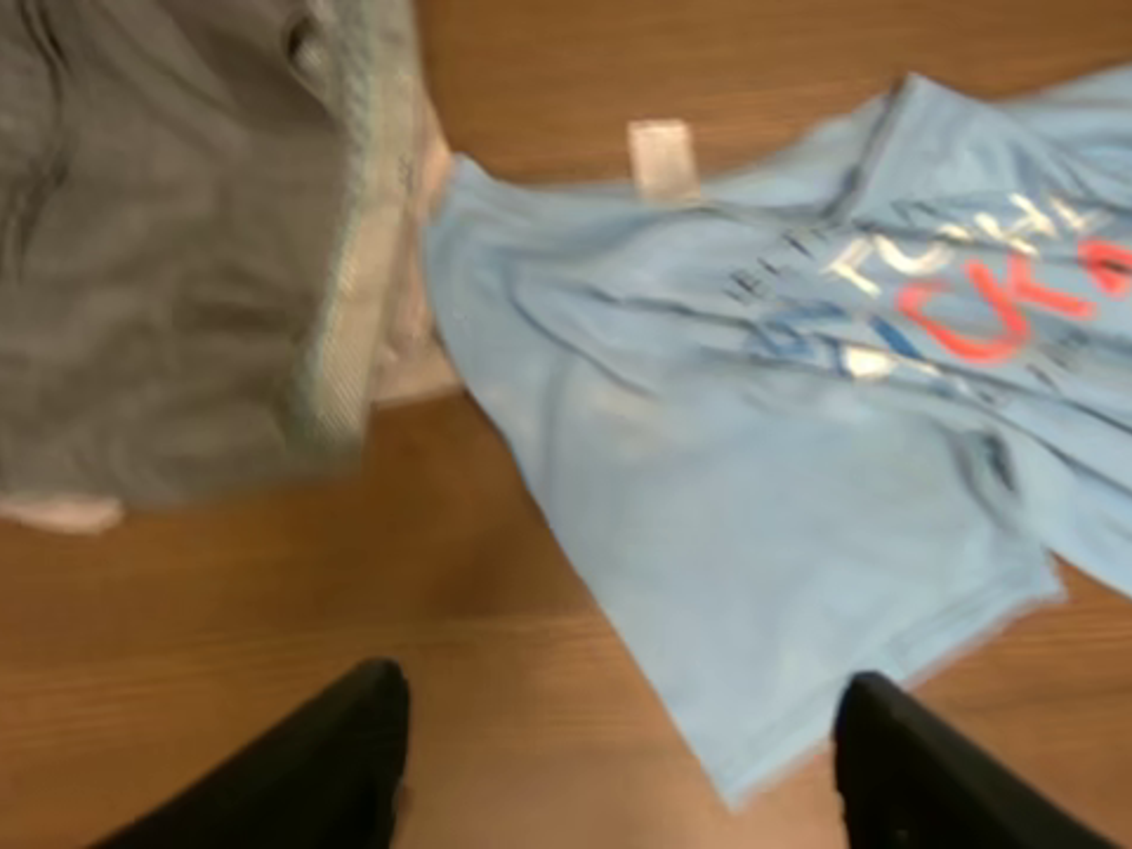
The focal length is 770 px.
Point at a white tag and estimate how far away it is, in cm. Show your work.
Pixel: (663, 166)
Endpoints: (657, 120), (669, 201)
Apparent size = √((669 − 657)² + (201 − 120)²) = 82 px
Physical size ≈ 3.9 cm
Depth = focal length × physical size ÷ apparent size = 770 × 3.9 ÷ 82 = 36.6 cm
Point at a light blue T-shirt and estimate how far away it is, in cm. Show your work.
Pixel: (984, 345)
Endpoints: (892, 94), (993, 627)
Apparent size = √((993 − 892)² + (627 − 94)²) = 542 px
Physical size ≈ 26.8 cm
Depth = focal length × physical size ÷ apparent size = 770 × 26.8 ÷ 542 = 38.1 cm
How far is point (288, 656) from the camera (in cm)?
36.3
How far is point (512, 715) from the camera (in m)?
0.37
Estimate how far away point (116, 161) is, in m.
0.29
